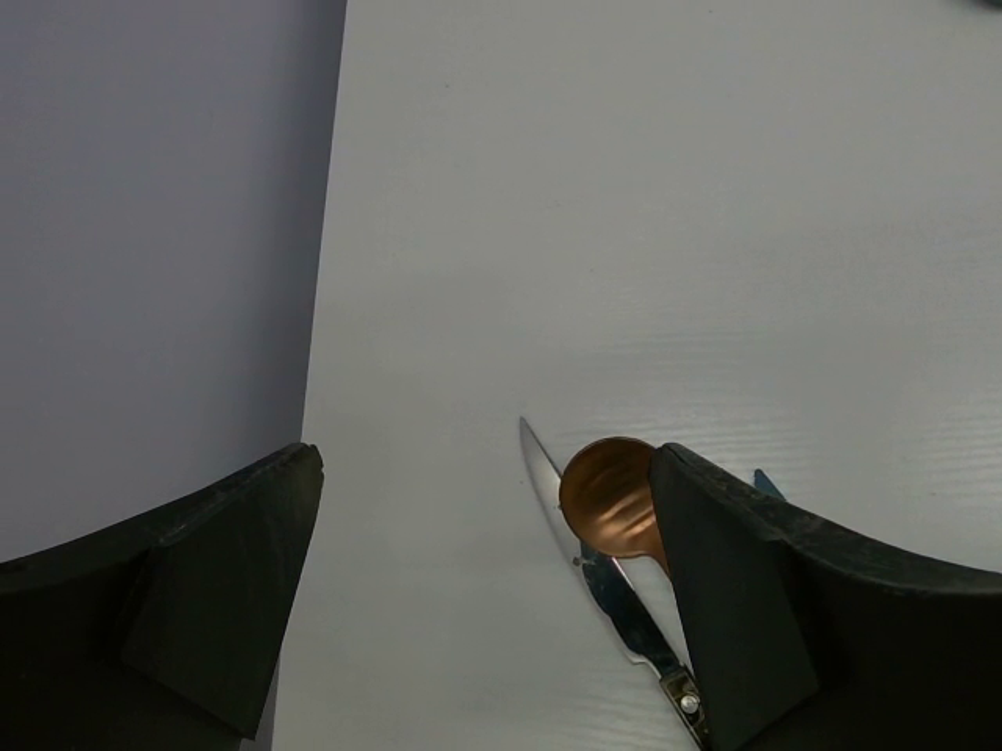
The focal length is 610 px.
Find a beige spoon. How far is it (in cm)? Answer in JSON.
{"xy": [606, 504], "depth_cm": 24.0}
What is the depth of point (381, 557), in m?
0.289
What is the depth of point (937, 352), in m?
0.229
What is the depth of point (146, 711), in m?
0.080
